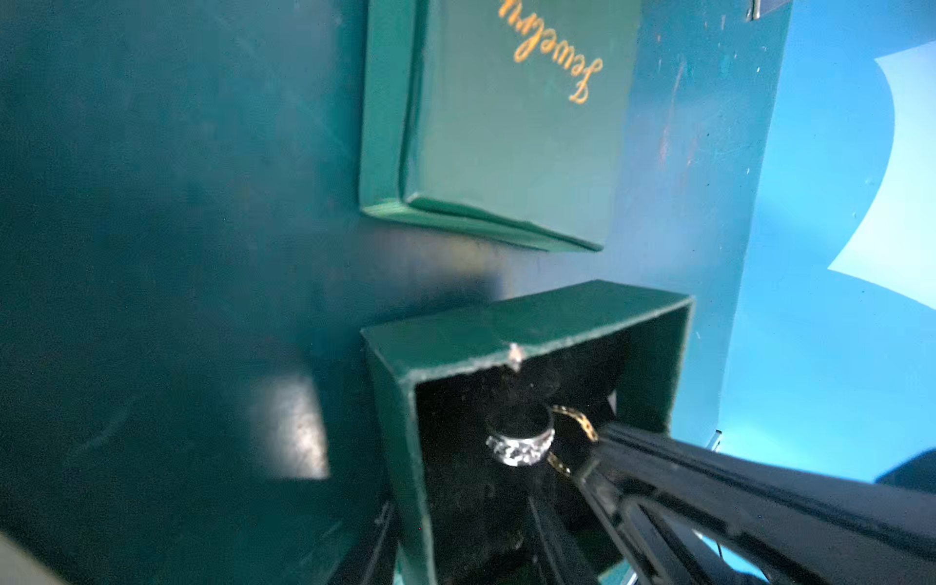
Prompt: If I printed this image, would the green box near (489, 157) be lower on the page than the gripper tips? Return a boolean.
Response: False.

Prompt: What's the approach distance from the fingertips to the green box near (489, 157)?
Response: Something like 0.012 m.

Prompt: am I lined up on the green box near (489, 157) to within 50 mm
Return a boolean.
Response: False

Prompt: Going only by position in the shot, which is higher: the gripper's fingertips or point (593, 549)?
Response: The gripper's fingertips are higher in the shot.

